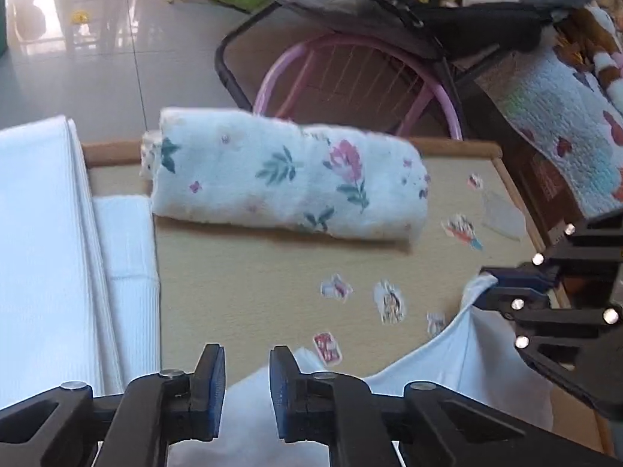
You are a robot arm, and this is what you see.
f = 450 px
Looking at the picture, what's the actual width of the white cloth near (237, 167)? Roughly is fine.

64mm

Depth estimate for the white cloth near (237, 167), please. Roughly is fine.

253mm

